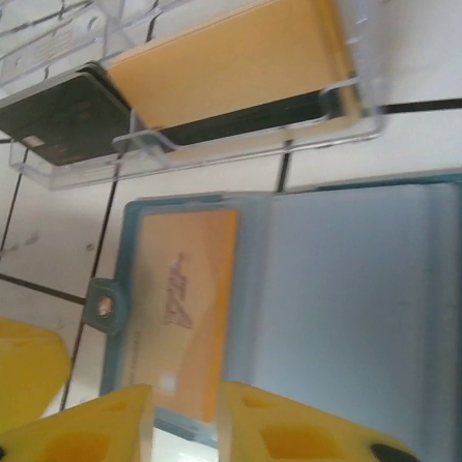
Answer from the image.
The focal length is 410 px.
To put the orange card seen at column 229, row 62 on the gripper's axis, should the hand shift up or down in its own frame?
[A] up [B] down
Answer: [A]
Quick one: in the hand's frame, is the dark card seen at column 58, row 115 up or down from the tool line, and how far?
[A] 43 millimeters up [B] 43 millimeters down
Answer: [A]
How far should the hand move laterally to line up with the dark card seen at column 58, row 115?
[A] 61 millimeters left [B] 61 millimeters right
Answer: [A]
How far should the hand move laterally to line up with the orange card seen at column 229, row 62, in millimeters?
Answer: 16 millimeters right
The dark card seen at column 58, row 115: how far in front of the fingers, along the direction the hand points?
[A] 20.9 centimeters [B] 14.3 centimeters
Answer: [B]
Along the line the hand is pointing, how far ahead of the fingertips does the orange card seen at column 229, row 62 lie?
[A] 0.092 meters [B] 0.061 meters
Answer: [A]
